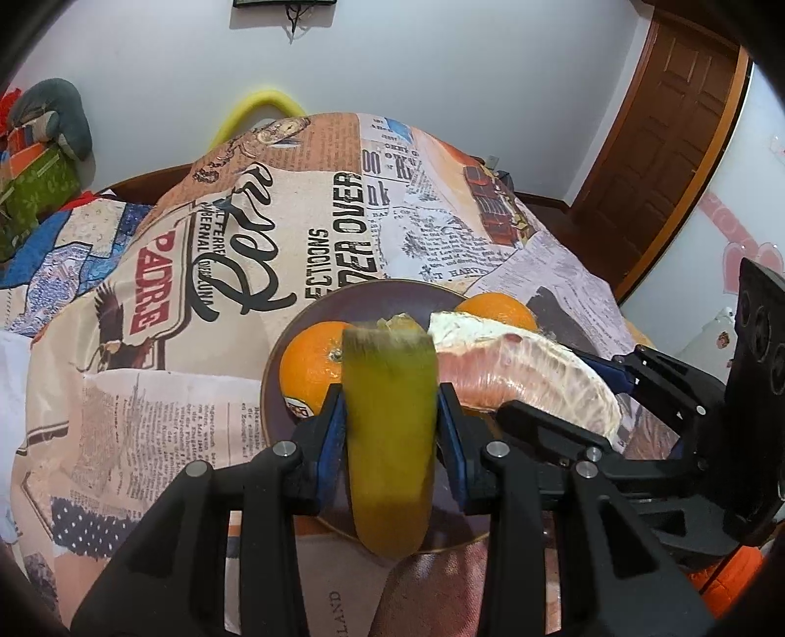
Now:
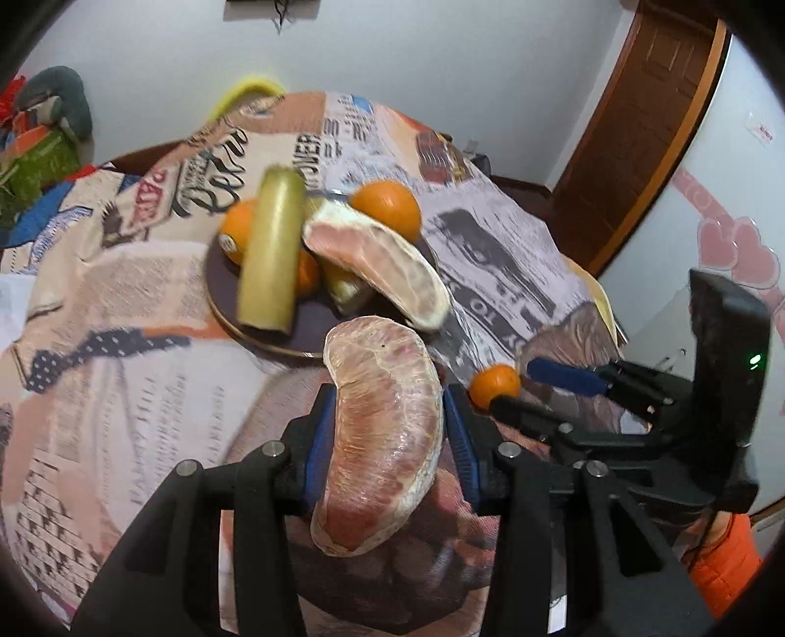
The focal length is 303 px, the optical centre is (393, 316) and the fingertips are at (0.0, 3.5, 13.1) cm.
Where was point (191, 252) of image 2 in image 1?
[237, 396]
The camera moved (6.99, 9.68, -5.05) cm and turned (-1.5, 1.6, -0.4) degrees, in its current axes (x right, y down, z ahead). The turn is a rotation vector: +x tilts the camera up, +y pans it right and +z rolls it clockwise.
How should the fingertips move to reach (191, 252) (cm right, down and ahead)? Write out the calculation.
In image 1: (237, 396)
Lens distortion: too large to triangulate
Depth by eye ≈ 20.8 cm
Right of the camera ≈ -17.0 cm
Down from the camera ≈ -5.3 cm
From the fingertips = (right, down, depth) - fingertips = (-17.0, -5.3, 20.8) - (0.0, 3.5, 13.1) = (-17.0, -8.8, 7.7) cm
Between the fingers? no
